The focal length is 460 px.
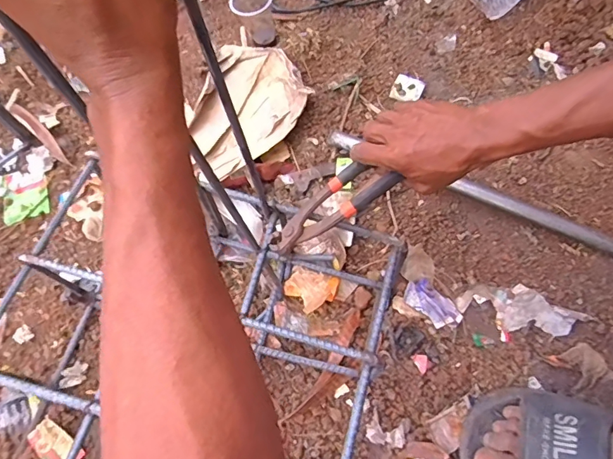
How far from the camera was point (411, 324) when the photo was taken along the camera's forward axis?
59.3 centimetres

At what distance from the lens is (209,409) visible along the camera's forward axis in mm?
193

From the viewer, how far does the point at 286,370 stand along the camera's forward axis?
0.61 m

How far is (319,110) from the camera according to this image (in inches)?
28.95

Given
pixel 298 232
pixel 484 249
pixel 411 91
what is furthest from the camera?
pixel 411 91

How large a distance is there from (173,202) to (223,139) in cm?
52.8

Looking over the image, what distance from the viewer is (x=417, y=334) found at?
58.3 cm

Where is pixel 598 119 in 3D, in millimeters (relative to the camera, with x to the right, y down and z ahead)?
(238, -89, 349)

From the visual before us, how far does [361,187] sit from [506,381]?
1.054 ft

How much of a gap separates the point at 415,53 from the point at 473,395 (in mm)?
564

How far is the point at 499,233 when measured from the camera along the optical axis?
0.63 meters

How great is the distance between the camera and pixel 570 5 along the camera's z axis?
0.76 meters

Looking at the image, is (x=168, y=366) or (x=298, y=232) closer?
(x=168, y=366)

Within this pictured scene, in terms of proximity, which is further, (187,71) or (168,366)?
(187,71)

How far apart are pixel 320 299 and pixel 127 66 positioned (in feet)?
1.48

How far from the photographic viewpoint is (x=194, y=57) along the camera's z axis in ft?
2.63

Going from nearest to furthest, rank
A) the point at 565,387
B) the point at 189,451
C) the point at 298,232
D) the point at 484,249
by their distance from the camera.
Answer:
the point at 189,451 → the point at 298,232 → the point at 565,387 → the point at 484,249

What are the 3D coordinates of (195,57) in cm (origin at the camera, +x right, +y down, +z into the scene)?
(-19.5, -30.7, 80.0)

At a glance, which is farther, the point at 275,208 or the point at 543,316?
the point at 543,316

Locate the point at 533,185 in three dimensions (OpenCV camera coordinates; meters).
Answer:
(0.335, -0.066, 0.647)

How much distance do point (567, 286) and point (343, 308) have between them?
0.30 m

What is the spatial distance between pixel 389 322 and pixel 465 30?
544 millimetres

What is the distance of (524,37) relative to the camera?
2.511 ft
